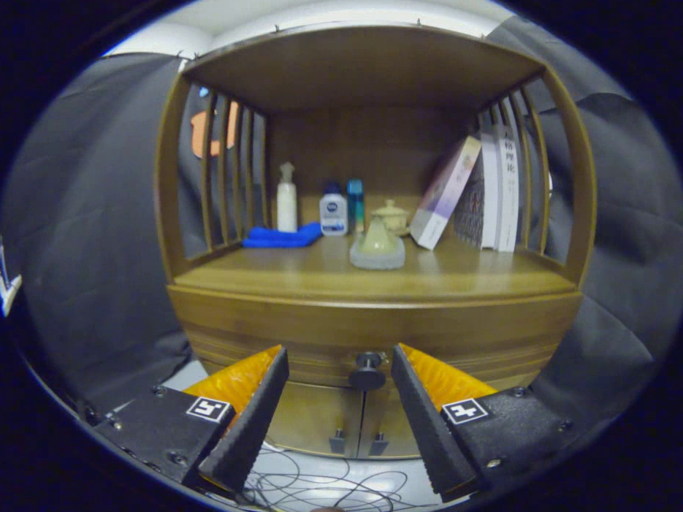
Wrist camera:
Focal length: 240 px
The point at column 497, row 136 has a depth from the camera of two hundred eighty-two millimetres.
Measured point to point, the drawer at column 378, row 341 and the point at column 296, row 157 are four hundred eighty-five millimetres apart.
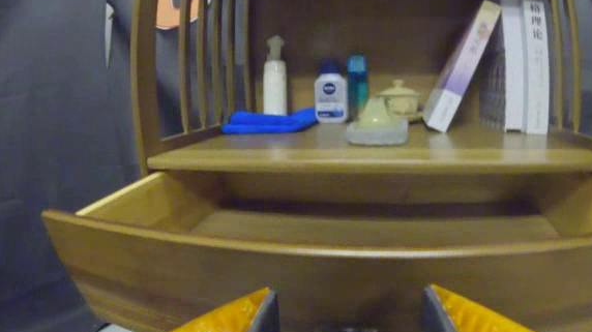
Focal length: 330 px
The lotion bottle at column 331, row 93 has a depth from the camera of five hundred eighty-three millimetres.
Measured point to point, the blue cloth at column 269, row 121 and the lotion bottle at column 331, row 93 are one hundred forty millimetres apart.
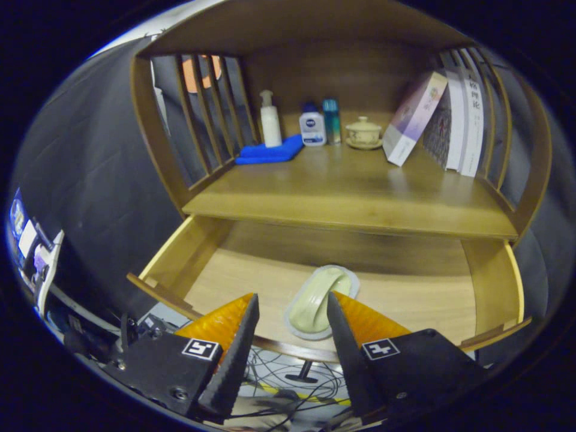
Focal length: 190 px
The blue cloth at column 267, row 153 has a depth from the camera of three hundred ninety-three millimetres.
Measured point to point, the books at column 411, row 120 and the blue cloth at column 267, row 153 are two hundred ninety-five millimetres apart.
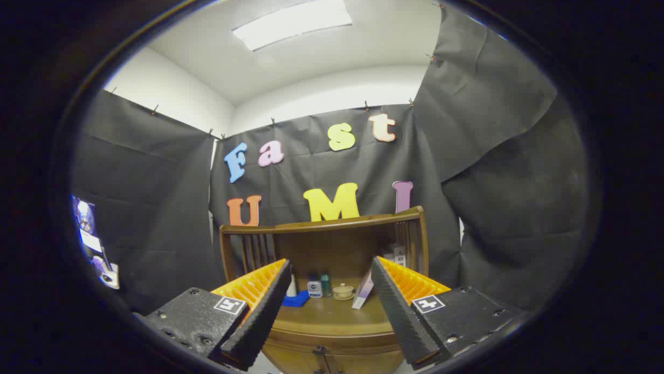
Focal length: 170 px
The small white bottle at column 314, row 287 has a depth from the camera of six hundred seven millimetres.
Measured point to point, the small cream lidded pot at column 343, row 291 and the small white bottle at column 314, row 287 are one hundred twenty-one millimetres apart.
